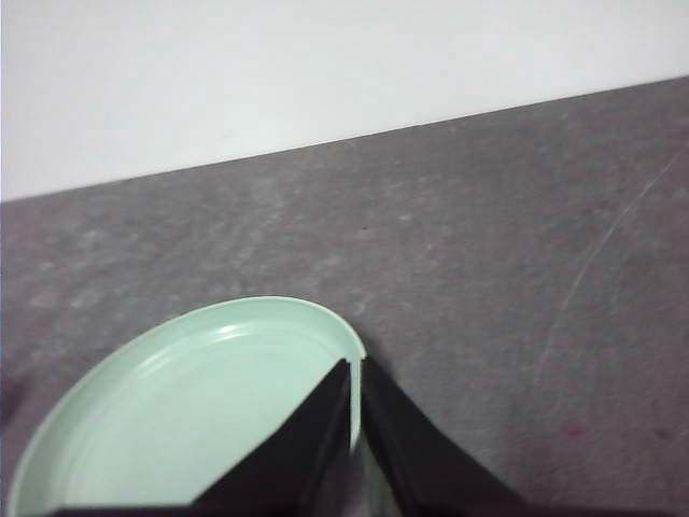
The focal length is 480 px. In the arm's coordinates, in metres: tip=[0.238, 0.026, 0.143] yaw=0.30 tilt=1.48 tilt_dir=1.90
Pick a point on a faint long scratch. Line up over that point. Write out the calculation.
Faint long scratch: pixel (587, 263)
Going straight down, the gripper lands: below the image
Gap right in the image ≈ 0.139 m
Gap up in the image ≈ 0.211 m
Image right, in the arm's axes = (cos(yaw), sin(yaw)) = (cos(0.30), sin(0.30)) = (0.955, 0.296)
Image up, in the arm's axes = (-sin(yaw), cos(yaw)) = (-0.296, 0.955)
Move = gap right · image right + gap up · image up = 0.139 · (0.955, 0.296) + 0.211 · (-0.296, 0.955) = (0.070, 0.243) m
Goal = tip + move = (0.238, 0.026) + (0.070, 0.243) = (0.308, 0.269) m
Length of the move = √(0.070² + 0.243²) = 0.253 m
Lined up to begin with (within 0.02 m)? 0.253 ≥ 0.02, so no
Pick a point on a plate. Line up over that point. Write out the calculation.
Plate: pixel (184, 415)
Going straight down, the gripper lands: below the image
Gap right in the image ≈ -0.142 m
Gap up in the image ≈ 0.132 m
Image right, in the arm's axes = (cos(yaw), sin(yaw)) = (cos(0.30), sin(0.30)) = (0.955, 0.296)
Image up, in the arm's axes = (-sin(yaw), cos(yaw)) = (-0.296, 0.955)
Move = gap right · image right + gap up · image up = -0.142 · (0.955, 0.296) + 0.132 · (-0.296, 0.955) = (-0.175, 0.084) m
Goal = tip + move = (0.238, 0.026) + (-0.175, 0.084) = (0.063, 0.110) m
Length of the move = √((-0.175)² + 0.084²) = 0.194 m
Lined up to begin with (within 0.02 m)? 0.194 ≥ 0.02, so no
